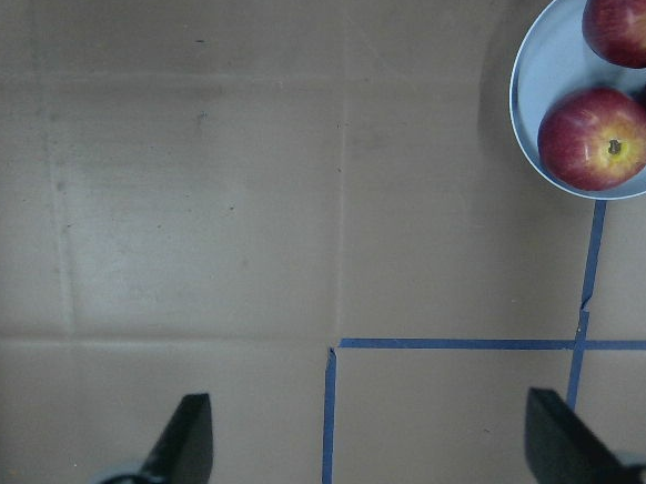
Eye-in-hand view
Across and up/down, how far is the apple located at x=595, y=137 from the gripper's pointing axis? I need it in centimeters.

Right 18.2 cm, up 9.5 cm

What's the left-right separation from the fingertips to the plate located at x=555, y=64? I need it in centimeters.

Right 17.3 cm

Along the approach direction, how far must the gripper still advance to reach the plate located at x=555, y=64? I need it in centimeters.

28.2 cm

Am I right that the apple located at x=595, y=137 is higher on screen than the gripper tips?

Yes

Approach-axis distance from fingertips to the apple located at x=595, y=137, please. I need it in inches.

9.0 in

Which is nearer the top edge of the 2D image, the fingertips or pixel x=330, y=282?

Pixel x=330, y=282

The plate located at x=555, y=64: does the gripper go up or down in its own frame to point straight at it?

Up

